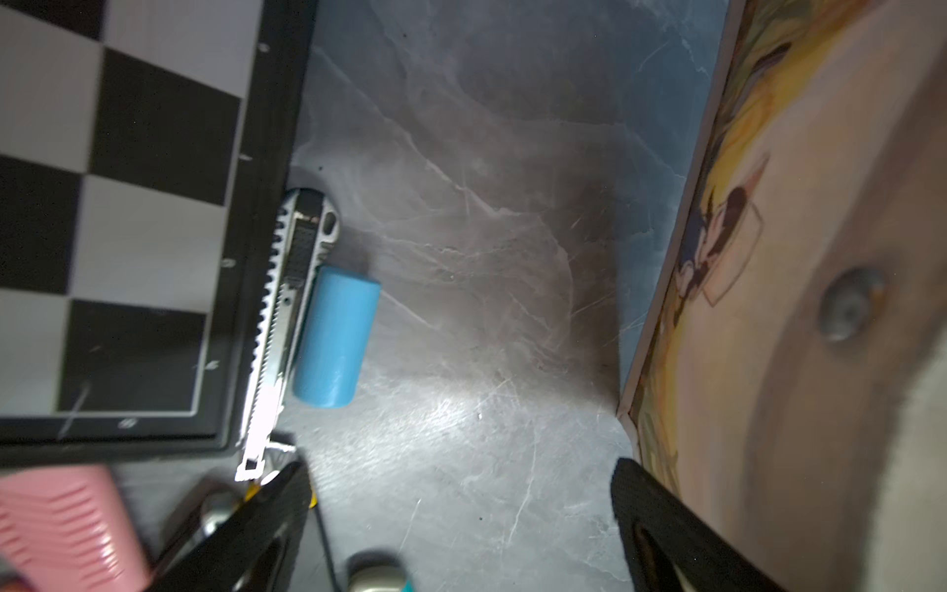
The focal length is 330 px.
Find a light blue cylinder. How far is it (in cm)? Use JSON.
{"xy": [333, 342], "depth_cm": 15.0}
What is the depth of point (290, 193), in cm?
14.5
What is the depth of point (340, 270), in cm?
15.5
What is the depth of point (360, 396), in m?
0.186
